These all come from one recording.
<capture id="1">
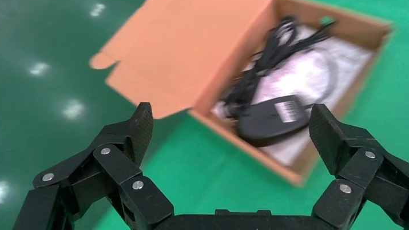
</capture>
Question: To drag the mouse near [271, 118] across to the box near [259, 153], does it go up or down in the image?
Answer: Down.

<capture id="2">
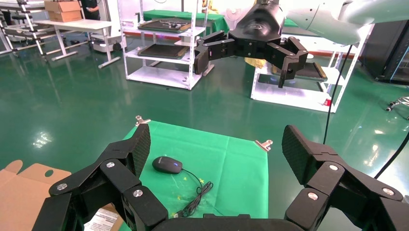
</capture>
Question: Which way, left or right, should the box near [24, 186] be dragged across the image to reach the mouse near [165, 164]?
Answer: Right.

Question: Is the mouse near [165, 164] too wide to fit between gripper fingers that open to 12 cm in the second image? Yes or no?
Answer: No.

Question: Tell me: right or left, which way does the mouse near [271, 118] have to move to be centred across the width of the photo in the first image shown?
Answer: Left.

